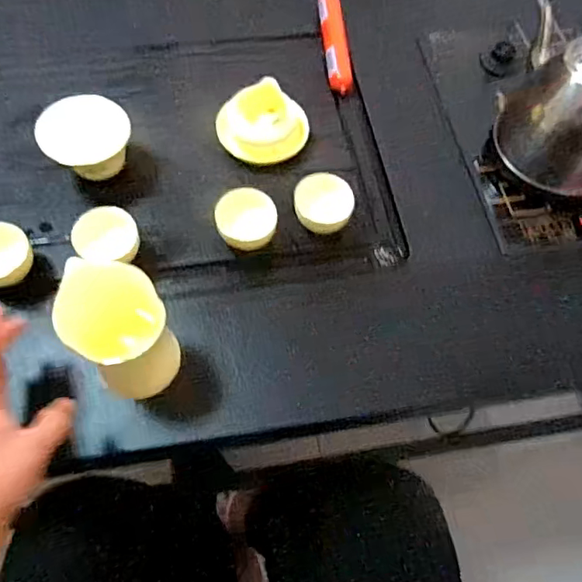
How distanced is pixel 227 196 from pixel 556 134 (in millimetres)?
354

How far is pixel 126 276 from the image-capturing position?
41.3 cm

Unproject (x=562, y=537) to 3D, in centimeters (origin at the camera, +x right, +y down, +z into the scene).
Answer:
(48.3, 43.7, 94.6)

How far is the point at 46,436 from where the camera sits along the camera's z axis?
37.9cm

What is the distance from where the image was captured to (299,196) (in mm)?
536

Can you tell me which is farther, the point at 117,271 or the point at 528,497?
the point at 528,497

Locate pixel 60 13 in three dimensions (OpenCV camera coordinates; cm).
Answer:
(-36.7, -44.3, 85.1)

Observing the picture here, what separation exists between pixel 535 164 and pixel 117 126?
457 millimetres

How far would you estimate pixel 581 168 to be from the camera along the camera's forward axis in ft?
1.879

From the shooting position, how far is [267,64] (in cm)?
84.8

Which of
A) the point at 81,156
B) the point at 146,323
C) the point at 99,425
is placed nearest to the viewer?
the point at 146,323

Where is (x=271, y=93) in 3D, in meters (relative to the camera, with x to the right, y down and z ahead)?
(-0.020, -0.213, 0.574)

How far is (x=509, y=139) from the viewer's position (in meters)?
0.613

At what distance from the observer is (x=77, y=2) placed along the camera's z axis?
34.69 inches

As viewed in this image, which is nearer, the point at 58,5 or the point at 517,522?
the point at 58,5

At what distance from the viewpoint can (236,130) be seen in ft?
1.931

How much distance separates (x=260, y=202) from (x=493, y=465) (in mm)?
762

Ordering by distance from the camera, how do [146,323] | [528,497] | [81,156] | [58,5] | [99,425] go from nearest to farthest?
1. [146,323]
2. [99,425]
3. [81,156]
4. [58,5]
5. [528,497]

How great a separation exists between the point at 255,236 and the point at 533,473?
0.775m

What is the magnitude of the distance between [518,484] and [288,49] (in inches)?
34.45

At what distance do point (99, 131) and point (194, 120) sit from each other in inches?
9.70

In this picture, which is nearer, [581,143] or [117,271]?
[117,271]

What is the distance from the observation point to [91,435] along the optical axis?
17.85 inches
